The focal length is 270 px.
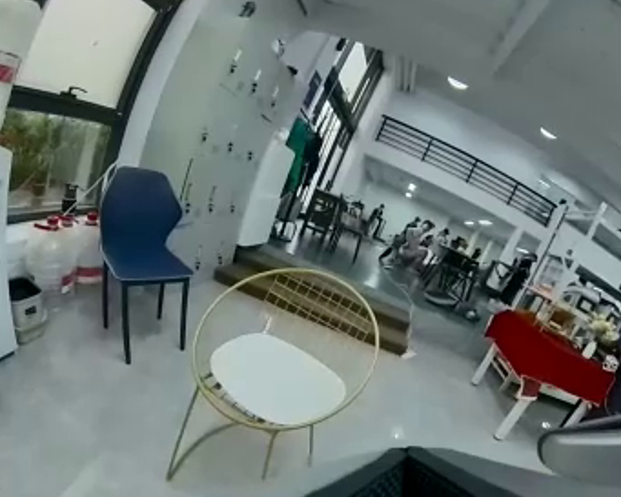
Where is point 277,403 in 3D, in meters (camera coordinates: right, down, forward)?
(-0.100, 0.377, 0.634)

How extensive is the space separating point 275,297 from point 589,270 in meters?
2.67

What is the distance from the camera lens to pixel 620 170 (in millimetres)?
1763

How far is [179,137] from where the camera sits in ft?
5.59

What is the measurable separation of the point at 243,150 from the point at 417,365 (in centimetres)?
213.9

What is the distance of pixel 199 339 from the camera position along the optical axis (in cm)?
153.6

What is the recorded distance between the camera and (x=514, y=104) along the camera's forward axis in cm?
231.3

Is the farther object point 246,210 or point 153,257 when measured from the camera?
point 246,210

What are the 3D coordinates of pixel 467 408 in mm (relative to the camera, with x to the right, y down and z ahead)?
(1044, 1092, 1459)

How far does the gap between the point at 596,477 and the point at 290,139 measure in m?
3.29

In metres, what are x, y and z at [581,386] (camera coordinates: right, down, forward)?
(1.546, 0.741, 0.942)

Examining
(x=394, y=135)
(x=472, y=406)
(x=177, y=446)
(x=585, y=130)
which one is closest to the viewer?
(x=177, y=446)

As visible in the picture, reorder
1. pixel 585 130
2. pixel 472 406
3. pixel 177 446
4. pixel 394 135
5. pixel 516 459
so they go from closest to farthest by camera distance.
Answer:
pixel 177 446, pixel 516 459, pixel 472 406, pixel 585 130, pixel 394 135

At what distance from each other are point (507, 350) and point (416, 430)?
92.7 cm

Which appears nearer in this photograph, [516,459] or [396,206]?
[516,459]

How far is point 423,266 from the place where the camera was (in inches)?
162.99

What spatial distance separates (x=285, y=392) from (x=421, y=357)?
1807 mm

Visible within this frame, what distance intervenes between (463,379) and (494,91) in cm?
289.9

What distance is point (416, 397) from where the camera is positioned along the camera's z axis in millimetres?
1485

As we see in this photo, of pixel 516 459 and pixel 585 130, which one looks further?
pixel 585 130

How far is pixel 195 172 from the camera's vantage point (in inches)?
70.19

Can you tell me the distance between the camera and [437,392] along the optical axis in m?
1.60

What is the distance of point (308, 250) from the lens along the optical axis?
11.185 ft
